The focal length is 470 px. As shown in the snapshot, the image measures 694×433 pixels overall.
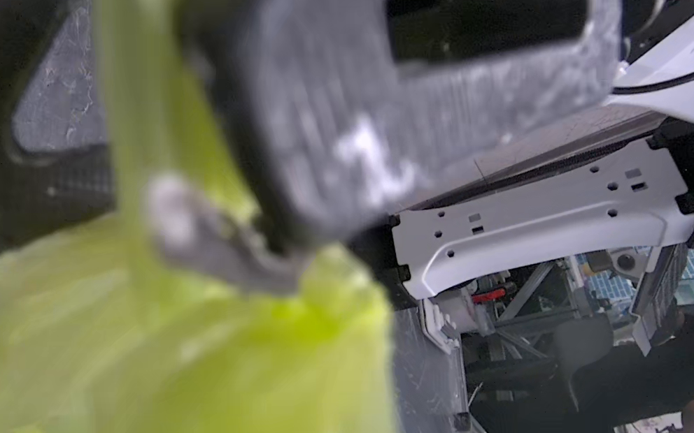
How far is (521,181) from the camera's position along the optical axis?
0.403 m

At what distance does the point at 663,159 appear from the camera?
37.0 centimetres

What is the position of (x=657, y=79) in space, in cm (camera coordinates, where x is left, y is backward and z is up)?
(-14.0, -25.7, 5.9)

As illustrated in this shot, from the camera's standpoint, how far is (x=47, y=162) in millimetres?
57

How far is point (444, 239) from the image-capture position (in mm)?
409

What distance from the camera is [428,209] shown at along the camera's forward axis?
1.391 ft

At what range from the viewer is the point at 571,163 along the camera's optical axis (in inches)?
15.88

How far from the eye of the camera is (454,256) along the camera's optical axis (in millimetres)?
406

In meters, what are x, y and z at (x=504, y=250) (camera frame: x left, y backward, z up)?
(-0.117, -0.399, -0.026)

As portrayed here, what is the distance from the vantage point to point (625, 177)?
37.5cm

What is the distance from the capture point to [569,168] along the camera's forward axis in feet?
1.318

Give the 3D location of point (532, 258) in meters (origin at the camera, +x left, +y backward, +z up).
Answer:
(-0.138, -0.405, -0.032)
